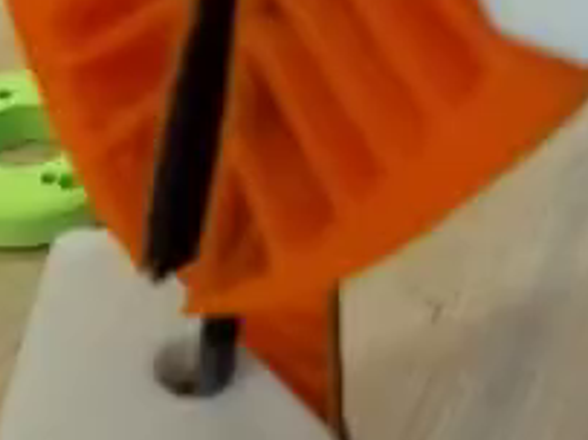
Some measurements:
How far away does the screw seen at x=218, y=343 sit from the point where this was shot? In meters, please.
about 0.131 meters
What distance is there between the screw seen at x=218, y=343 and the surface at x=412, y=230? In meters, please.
about 0.028 meters
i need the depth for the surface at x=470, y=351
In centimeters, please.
about 36.6 centimeters
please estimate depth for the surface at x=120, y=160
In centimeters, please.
about 14.4 centimeters
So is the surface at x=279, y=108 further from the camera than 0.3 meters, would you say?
no
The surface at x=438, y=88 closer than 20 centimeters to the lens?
yes
